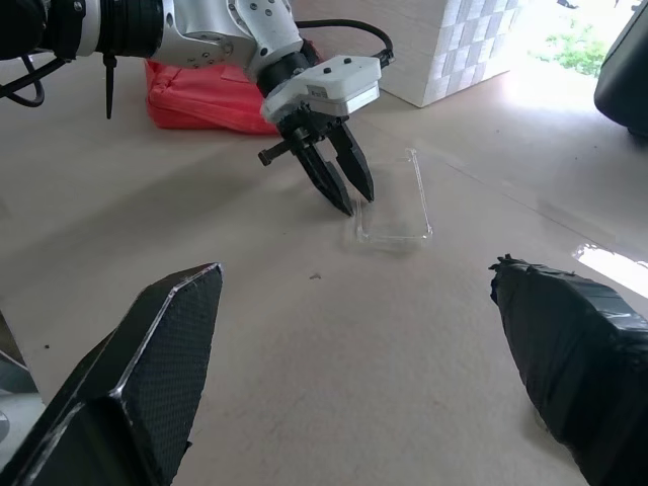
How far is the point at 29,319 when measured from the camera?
260 mm

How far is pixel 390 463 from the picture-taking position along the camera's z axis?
0.203m

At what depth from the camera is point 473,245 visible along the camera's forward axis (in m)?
0.312

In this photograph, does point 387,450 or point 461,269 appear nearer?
point 387,450

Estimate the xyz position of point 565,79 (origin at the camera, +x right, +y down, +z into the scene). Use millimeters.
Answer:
(333, -220, 534)

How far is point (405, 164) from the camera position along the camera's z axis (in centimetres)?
38.7

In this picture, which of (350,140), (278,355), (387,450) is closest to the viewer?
(387,450)

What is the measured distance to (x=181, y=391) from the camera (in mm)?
73

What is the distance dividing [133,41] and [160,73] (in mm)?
184

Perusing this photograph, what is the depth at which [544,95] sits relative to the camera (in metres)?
0.497

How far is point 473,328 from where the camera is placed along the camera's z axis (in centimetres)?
25.9

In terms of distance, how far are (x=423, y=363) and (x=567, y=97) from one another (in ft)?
1.426

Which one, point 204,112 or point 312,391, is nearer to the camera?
point 312,391

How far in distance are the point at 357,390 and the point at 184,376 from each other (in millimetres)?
174

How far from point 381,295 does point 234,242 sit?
122 mm

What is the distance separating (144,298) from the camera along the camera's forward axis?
7.4 centimetres

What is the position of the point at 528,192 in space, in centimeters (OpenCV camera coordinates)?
(18.7, -4.4, 35.7)

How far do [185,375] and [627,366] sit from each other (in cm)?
7.5

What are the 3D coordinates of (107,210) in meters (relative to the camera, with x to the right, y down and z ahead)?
(-0.179, -0.027, 0.336)

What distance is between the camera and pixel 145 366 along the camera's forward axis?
63mm

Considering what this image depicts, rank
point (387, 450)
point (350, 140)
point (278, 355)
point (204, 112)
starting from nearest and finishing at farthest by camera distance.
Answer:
point (387, 450) → point (278, 355) → point (350, 140) → point (204, 112)

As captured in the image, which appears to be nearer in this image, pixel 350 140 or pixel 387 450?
pixel 387 450
